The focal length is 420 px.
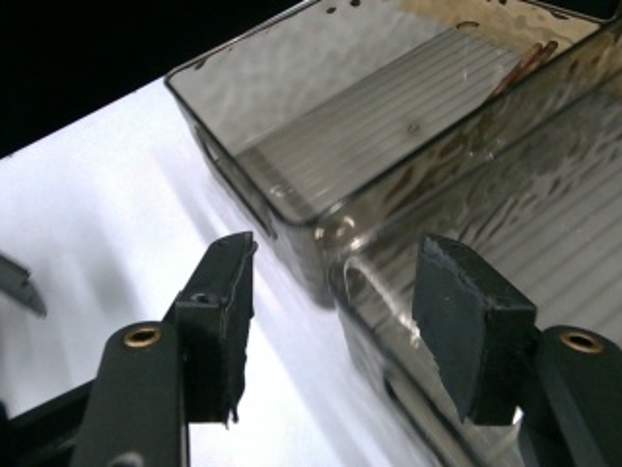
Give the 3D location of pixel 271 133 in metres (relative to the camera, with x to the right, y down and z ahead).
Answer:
(-0.030, -0.076, 0.319)

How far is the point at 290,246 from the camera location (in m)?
0.188

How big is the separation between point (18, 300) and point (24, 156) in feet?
0.769

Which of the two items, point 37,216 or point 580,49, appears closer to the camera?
point 580,49

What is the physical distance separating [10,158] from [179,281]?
249 millimetres

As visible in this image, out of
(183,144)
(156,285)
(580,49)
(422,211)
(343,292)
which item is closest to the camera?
(343,292)

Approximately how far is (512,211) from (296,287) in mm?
118

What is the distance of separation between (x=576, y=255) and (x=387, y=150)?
0.126 m

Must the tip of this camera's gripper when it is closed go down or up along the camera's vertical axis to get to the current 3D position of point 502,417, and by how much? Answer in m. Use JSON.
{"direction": "down", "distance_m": 0.025}

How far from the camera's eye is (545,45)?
31.7 cm

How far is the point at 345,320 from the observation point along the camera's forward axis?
14.7cm

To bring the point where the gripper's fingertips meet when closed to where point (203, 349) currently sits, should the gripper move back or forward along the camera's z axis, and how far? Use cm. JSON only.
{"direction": "back", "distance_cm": 4.4}

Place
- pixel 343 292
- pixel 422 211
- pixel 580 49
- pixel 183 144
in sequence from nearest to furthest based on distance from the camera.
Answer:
1. pixel 343 292
2. pixel 422 211
3. pixel 580 49
4. pixel 183 144

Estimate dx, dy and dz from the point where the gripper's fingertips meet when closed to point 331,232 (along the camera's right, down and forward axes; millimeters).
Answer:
(4, -7, 57)

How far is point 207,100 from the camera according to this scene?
0.275 metres

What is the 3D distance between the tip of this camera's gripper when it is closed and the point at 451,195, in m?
0.080

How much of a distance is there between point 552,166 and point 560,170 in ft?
0.041

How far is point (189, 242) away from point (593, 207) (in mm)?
236

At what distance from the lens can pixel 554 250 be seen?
0.221 meters

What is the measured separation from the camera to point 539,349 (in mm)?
68

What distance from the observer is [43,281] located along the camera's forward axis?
0.276 m

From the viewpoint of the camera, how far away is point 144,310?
247mm

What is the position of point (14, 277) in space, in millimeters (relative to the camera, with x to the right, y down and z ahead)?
(-140, 21, 192)

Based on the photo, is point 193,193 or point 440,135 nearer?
point 440,135

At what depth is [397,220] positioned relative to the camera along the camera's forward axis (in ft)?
0.519

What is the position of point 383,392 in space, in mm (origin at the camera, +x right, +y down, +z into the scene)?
(29, 64, 171)
